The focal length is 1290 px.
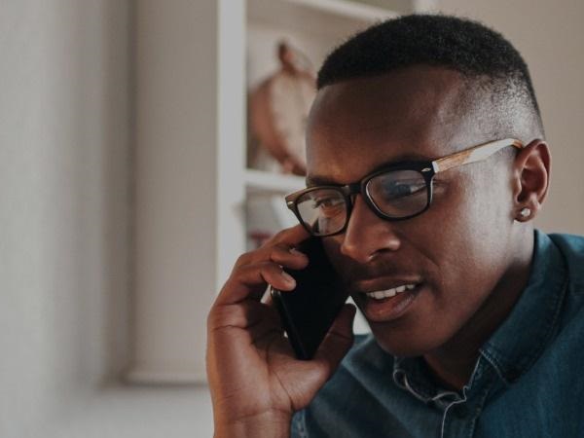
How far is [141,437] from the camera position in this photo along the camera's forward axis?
218 centimetres

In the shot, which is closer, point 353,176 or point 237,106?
point 353,176

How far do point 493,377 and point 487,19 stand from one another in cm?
166

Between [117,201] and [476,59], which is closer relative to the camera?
[476,59]

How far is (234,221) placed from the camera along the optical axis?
7.06 ft

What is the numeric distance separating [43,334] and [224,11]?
60cm

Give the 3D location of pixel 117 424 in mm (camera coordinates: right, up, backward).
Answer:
(-291, -343, -2145)

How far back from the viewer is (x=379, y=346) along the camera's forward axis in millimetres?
1598

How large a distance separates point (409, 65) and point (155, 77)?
0.86 m

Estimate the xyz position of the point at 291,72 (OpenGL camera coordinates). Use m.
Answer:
(0.00, 0.26, -2.32)

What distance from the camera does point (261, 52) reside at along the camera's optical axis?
2.30 m

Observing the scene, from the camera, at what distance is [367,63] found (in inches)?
56.3

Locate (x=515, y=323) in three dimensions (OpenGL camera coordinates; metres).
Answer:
(0.24, -0.11, -1.40)

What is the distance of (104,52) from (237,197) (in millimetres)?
332

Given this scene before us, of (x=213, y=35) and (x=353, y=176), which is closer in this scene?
(x=353, y=176)

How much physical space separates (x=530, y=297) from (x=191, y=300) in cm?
84

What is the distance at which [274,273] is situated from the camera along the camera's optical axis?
1.49 metres

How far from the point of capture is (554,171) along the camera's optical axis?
123 inches

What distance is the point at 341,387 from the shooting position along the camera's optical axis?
162 centimetres

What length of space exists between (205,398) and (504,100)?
1004mm

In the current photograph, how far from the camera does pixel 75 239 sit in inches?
83.3
